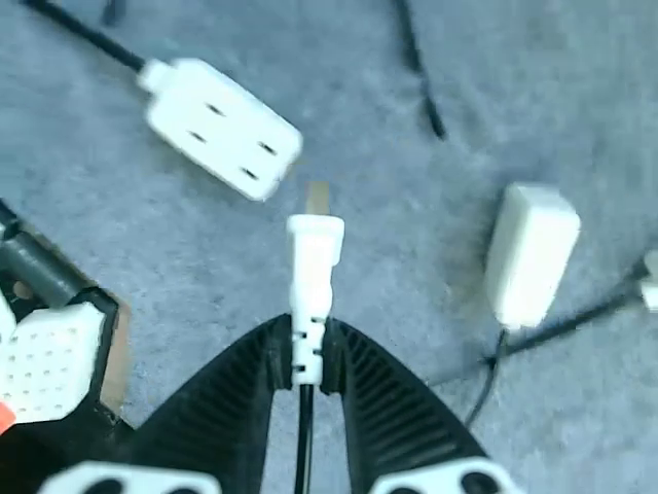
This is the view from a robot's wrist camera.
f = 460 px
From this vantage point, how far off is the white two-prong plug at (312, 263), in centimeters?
13.0 centimeters

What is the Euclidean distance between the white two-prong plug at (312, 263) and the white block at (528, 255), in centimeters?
8.7 centimeters

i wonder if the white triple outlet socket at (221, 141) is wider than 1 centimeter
yes

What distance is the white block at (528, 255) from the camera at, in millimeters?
170 millimeters

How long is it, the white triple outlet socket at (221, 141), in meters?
0.062 meters

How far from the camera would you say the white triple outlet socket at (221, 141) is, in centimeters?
16.6 centimeters

